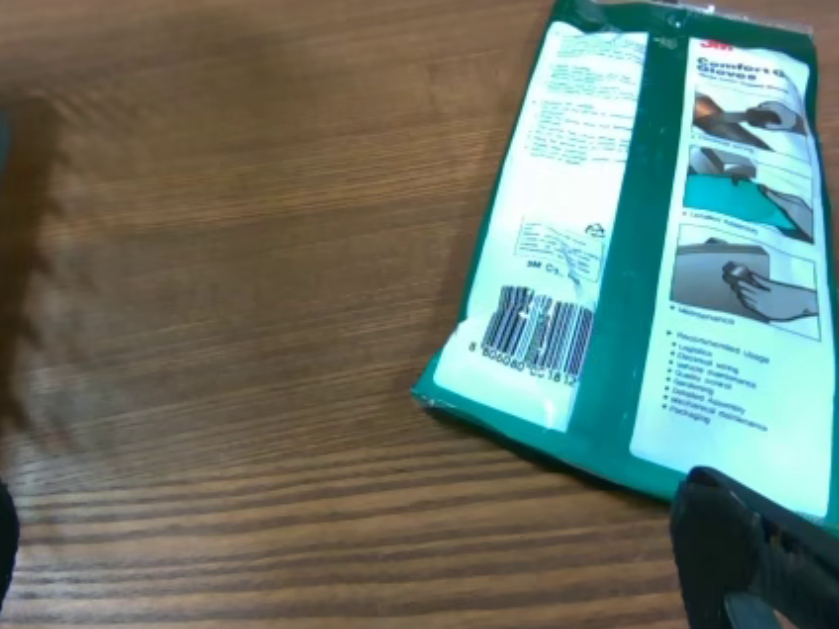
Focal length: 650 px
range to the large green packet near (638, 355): 22.7 cm
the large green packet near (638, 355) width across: 13.2 cm
